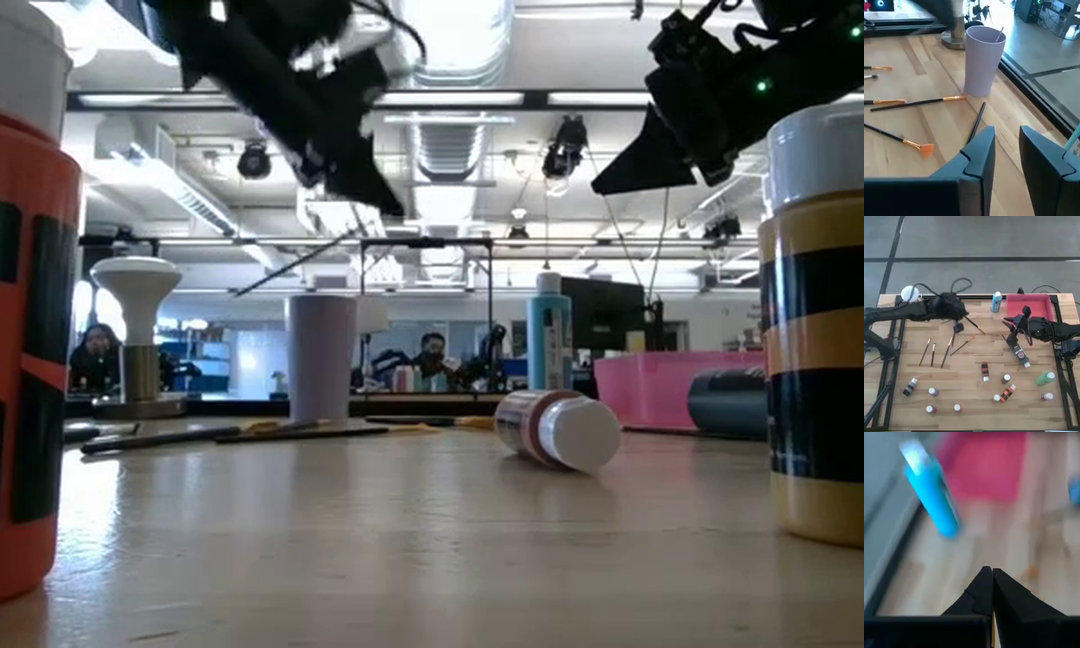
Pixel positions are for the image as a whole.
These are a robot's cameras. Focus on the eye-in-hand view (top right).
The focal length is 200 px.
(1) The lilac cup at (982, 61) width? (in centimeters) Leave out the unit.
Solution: 6.7
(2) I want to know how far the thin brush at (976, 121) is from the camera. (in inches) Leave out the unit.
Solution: 15.0
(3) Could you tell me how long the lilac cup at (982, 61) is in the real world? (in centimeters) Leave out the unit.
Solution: 14.5
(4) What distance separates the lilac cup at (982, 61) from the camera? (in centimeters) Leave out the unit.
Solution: 38.2
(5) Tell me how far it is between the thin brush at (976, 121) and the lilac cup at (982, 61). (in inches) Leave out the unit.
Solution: 4.4
